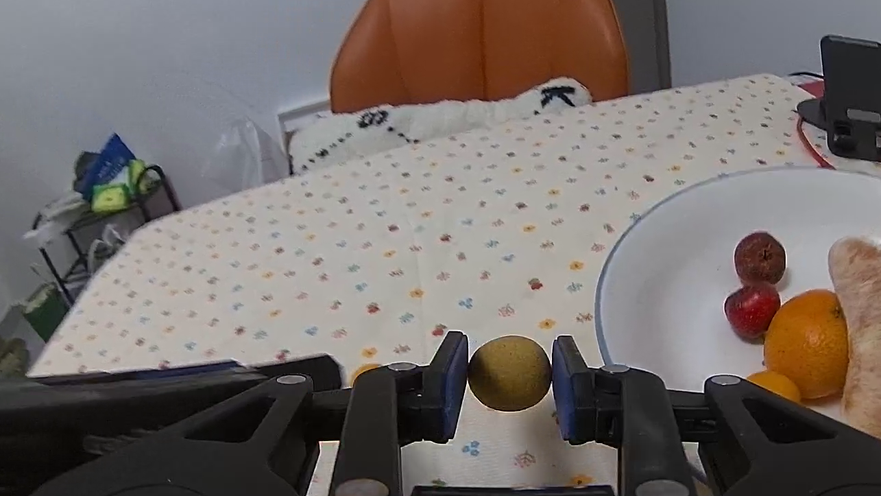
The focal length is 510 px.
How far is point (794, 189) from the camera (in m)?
0.24
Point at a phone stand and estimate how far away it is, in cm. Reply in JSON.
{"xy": [853, 92], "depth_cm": 33.3}
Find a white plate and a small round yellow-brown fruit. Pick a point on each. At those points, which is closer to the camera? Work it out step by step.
White plate: at (669, 263), depth ≈ 22.5 cm
Small round yellow-brown fruit: at (509, 372), depth ≈ 12.8 cm
Compare the depths: 12.8 < 22.5
Closer to the camera: small round yellow-brown fruit
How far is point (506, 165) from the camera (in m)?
0.40
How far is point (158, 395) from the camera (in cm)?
9.9
